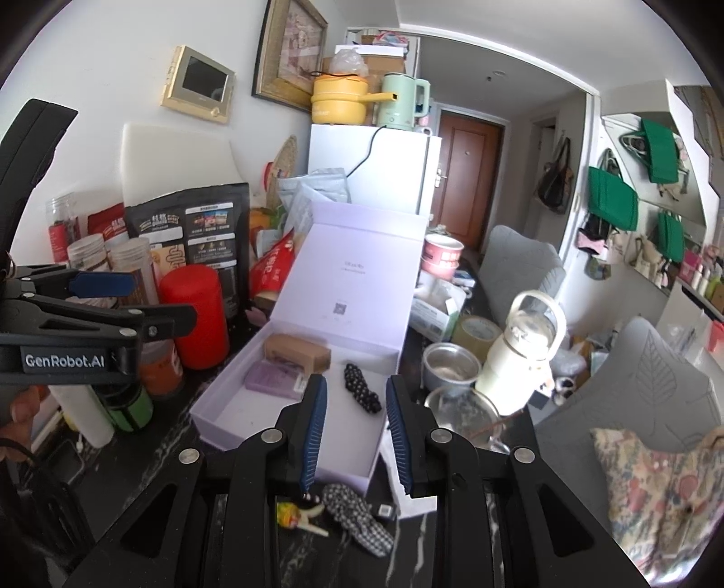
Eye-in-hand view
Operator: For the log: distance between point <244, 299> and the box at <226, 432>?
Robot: approximately 29.5 centimetres
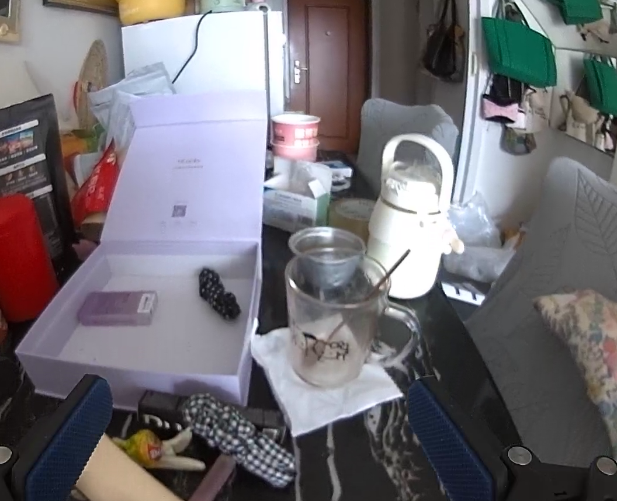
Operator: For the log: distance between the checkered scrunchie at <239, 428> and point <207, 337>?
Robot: approximately 15.6 centimetres
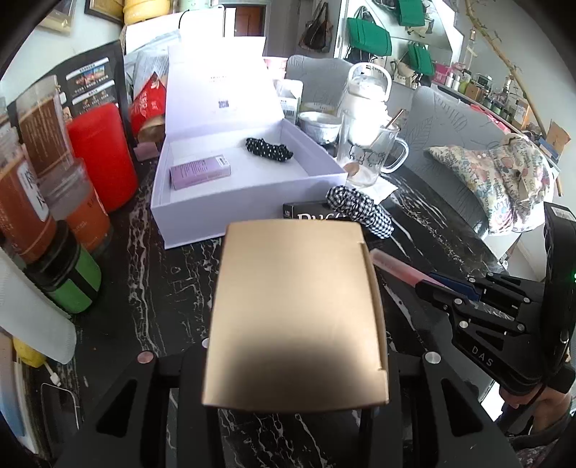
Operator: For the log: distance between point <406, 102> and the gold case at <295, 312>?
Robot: approximately 242.2 centimetres
